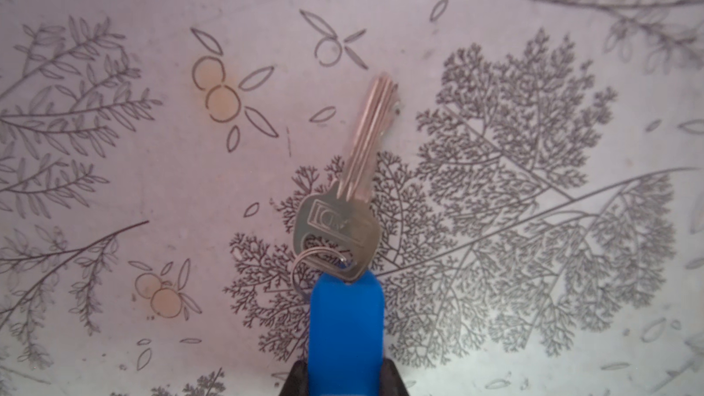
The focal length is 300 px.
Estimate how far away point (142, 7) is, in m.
0.08
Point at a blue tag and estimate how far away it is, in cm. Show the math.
Pixel: (346, 307)
Edges: (308, 355), (382, 357)
Apparent size = √((382 − 308)² + (357 − 355)²) = 74 px
Actual size ≈ 2.2 cm
Depth = focal length × actual size / apparent size = 300 × 2.2 / 74 = 8.9 cm
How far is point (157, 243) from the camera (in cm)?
9.0
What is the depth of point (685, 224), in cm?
8.5
